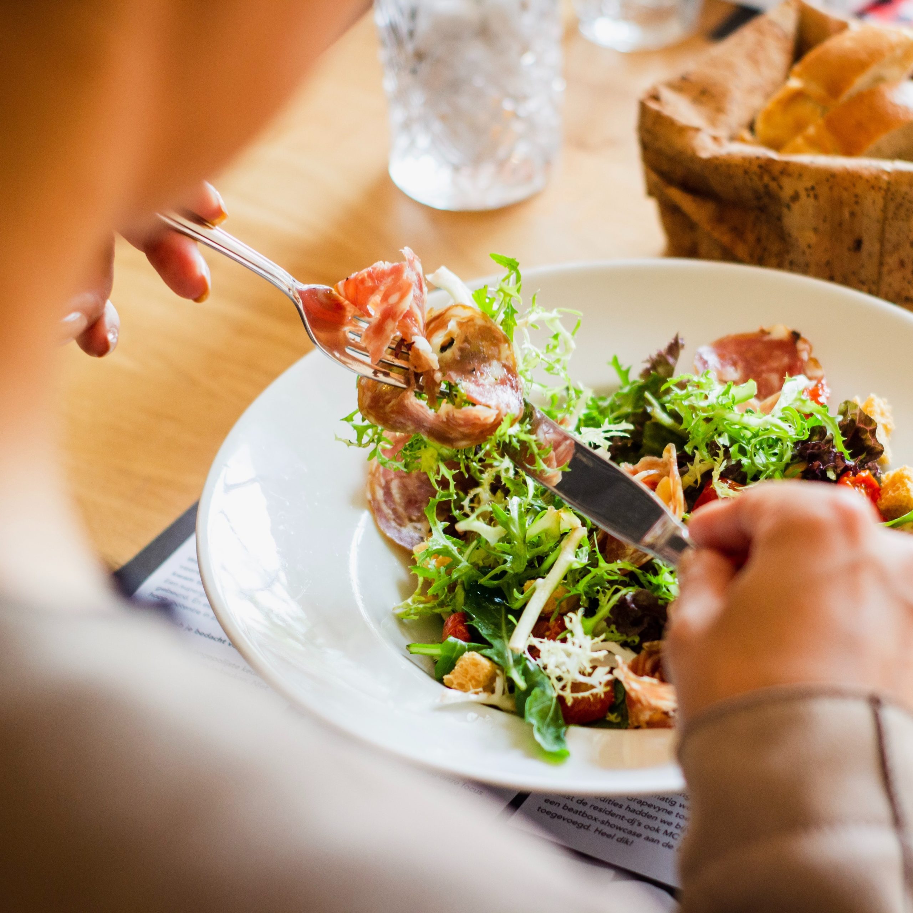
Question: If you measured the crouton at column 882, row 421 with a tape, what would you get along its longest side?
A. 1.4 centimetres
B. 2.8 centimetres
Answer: B

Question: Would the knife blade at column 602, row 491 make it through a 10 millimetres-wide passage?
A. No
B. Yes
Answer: A

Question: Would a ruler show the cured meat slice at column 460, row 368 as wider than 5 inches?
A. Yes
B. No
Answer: B

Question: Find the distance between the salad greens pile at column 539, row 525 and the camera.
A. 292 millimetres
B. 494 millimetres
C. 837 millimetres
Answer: B

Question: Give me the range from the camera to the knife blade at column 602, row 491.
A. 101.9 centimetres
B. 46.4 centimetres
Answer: B

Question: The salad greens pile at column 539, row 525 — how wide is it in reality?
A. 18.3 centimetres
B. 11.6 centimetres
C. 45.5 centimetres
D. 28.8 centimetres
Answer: A

